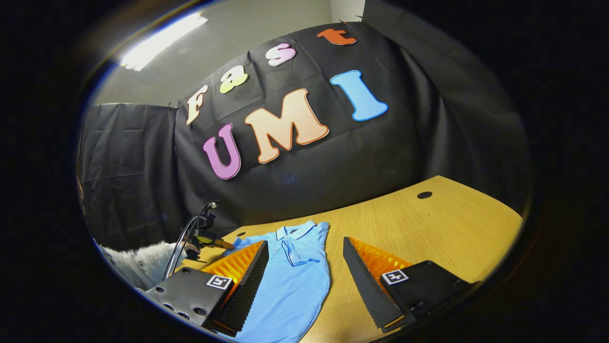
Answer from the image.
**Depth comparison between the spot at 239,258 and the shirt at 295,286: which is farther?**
the shirt at 295,286

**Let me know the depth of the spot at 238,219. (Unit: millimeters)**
~828 mm

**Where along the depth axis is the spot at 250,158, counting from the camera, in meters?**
~0.735 m

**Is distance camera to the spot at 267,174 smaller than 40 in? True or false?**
true

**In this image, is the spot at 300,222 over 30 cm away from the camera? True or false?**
true

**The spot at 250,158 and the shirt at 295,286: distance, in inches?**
~26.3 in

